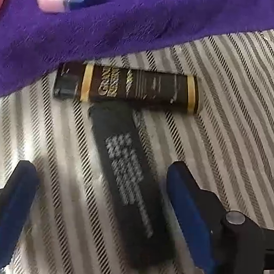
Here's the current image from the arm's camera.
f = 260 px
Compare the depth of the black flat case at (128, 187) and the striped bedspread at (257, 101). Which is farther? striped bedspread
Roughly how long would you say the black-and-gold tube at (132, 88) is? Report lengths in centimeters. 8
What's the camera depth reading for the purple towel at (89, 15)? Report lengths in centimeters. 13
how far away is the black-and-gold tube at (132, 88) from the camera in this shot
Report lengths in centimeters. 14
